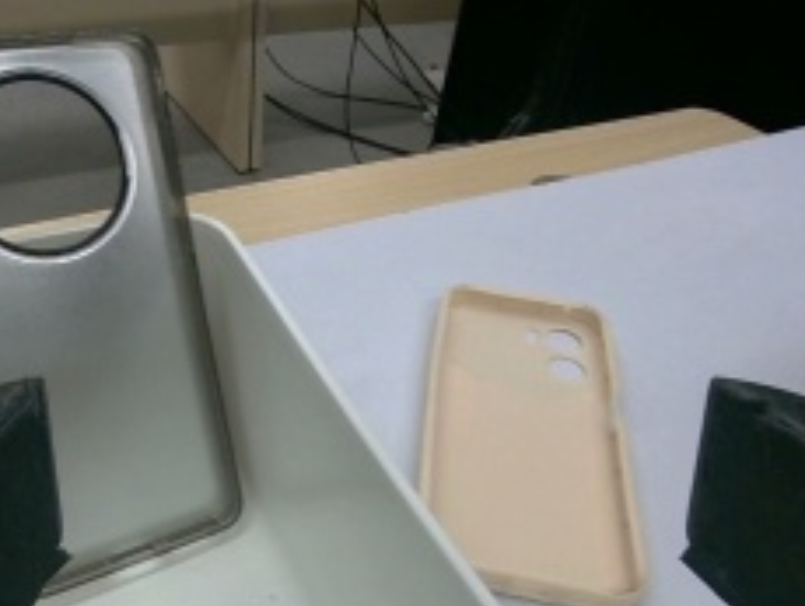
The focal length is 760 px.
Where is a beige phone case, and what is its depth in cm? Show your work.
Position in the image: (533, 446)
Edges: (421, 451), (628, 451)
Span in pixels = 628 - 421 = 207 px
Real span: about 8.6 cm
Distance from the camera = focal length * real span / span in pixels = 760 * 8.6 / 207 = 31.6 cm
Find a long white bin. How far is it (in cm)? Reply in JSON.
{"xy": [362, 548], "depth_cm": 19.6}
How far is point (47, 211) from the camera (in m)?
1.68
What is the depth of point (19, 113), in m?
2.05
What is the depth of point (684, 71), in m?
1.29
